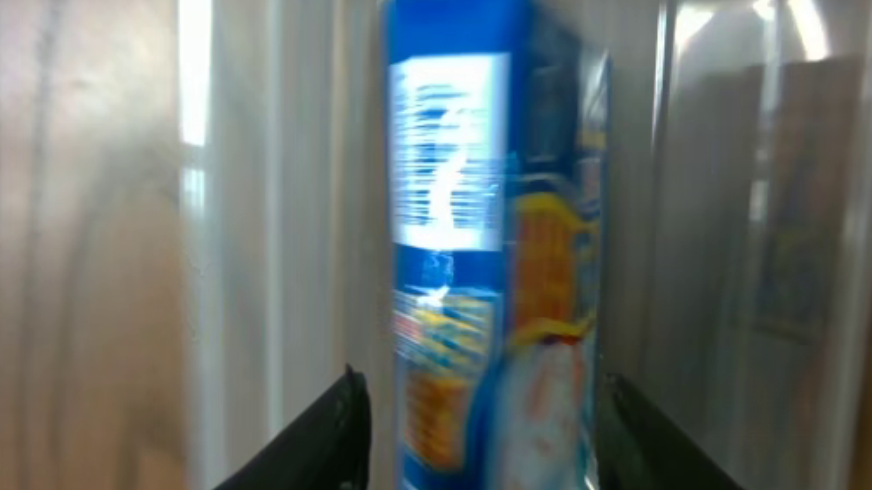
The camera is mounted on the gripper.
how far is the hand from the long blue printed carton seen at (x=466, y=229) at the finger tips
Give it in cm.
The separation between the fingertips and the long blue printed carton seen at (x=466, y=229) measures 3.7 centimetres.

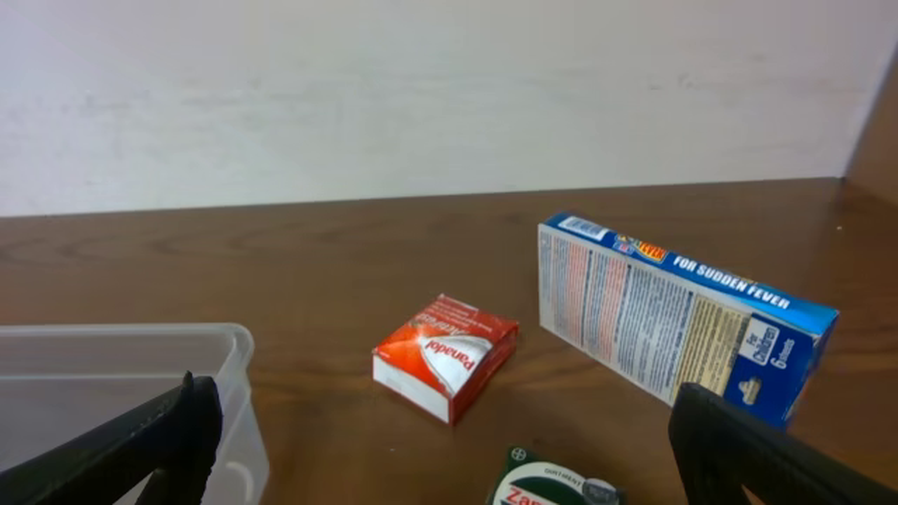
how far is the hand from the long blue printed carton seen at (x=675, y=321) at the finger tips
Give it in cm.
The separation between the fingertips and the long blue printed carton seen at (x=675, y=321) measures 22.1 centimetres.

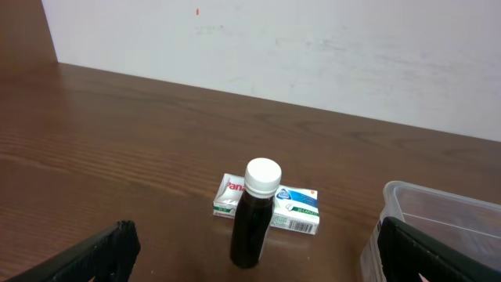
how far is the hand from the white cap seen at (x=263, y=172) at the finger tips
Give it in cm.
The separation between the fingertips and the white cap seen at (x=263, y=172) measures 11.5 centimetres.

